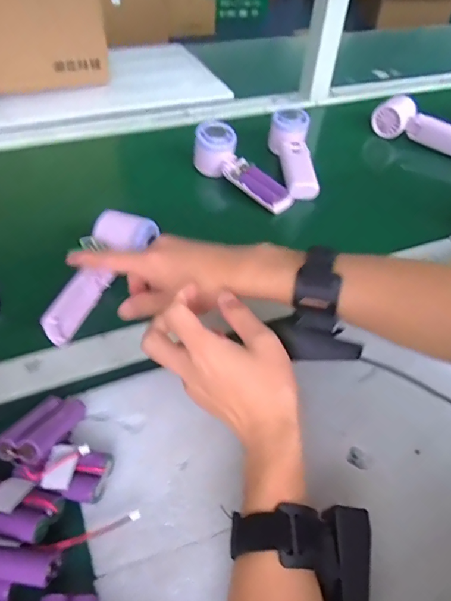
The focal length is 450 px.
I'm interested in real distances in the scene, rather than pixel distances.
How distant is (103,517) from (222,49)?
40.50 inches

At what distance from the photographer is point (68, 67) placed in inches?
29.57

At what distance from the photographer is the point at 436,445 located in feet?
1.234

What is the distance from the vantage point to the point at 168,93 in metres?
0.810

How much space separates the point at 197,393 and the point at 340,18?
27.58 inches

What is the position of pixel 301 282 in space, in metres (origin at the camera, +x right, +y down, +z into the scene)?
(0.059, -0.014, 0.347)

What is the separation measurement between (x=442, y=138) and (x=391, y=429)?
0.535 m

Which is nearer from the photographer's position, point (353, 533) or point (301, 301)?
point (353, 533)

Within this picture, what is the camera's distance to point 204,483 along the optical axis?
1.120ft

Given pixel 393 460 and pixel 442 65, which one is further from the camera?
pixel 442 65

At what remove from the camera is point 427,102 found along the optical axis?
3.098ft

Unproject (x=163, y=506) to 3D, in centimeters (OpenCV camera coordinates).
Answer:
(-4.5, 15.1, 32.8)

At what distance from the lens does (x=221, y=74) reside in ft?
3.486

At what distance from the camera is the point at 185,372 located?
327 mm

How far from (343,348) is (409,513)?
13.1cm

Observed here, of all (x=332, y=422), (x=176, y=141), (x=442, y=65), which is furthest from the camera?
(x=442, y=65)

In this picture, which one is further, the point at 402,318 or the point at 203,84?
the point at 203,84

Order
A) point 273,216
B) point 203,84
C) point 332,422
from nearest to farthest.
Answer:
point 332,422, point 273,216, point 203,84

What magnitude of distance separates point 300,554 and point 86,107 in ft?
2.458

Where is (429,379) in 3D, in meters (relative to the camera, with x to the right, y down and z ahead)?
(0.193, 0.075, 0.427)

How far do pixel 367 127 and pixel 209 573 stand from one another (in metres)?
0.719

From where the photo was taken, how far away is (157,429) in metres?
0.363

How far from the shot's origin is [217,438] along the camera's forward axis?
35.9 cm
